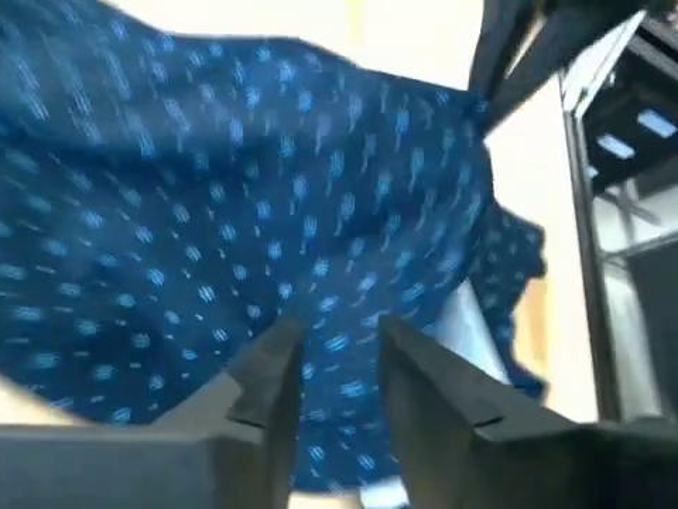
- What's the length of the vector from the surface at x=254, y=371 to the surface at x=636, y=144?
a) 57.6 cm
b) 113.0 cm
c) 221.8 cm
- a
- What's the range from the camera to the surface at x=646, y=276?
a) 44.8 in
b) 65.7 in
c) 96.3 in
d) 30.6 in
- b
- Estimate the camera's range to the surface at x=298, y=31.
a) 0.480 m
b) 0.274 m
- b
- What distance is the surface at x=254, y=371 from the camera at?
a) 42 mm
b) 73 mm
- b
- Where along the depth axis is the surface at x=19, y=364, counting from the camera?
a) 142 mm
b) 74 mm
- a
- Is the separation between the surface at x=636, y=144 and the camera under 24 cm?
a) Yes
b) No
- b
